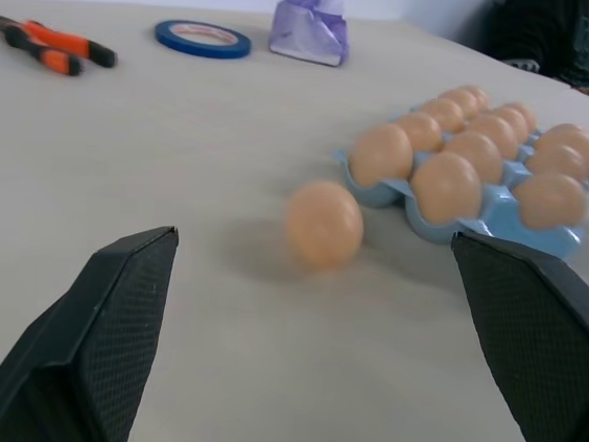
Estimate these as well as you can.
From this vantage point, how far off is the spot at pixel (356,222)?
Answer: 19.4 cm
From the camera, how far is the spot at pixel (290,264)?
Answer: 19.9 cm
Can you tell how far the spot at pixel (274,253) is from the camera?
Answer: 20.3 cm
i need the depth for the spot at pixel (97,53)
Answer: 34.9 cm
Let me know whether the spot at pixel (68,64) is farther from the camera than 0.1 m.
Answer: Yes
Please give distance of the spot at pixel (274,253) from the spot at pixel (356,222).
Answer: 4.3 cm
